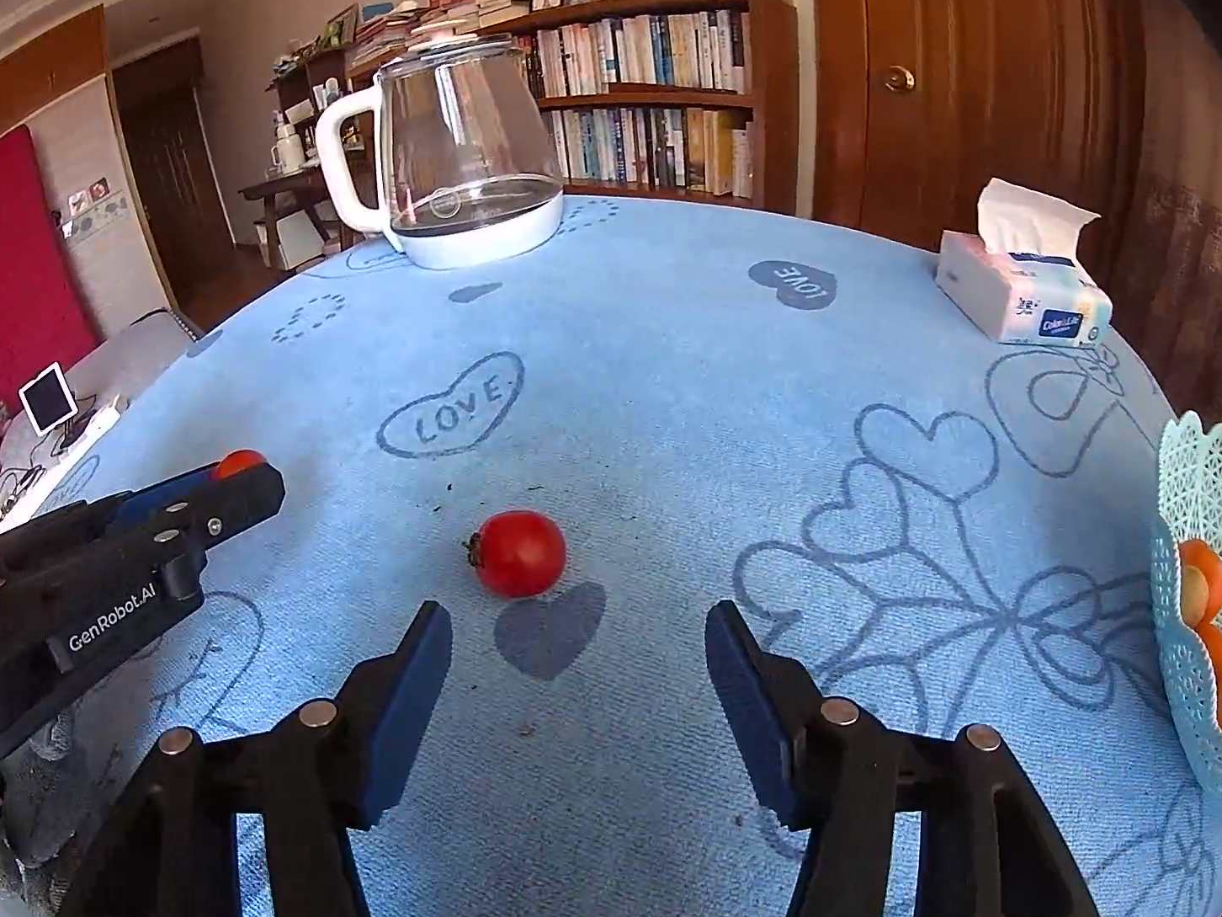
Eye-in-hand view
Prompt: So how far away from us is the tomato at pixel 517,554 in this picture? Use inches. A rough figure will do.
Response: In this image, the depth of the tomato at pixel 517,554 is roughly 6in.

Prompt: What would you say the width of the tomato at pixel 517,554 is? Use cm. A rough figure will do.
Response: A gripper closing on the tomato at pixel 517,554 needs an opening of about 3cm.

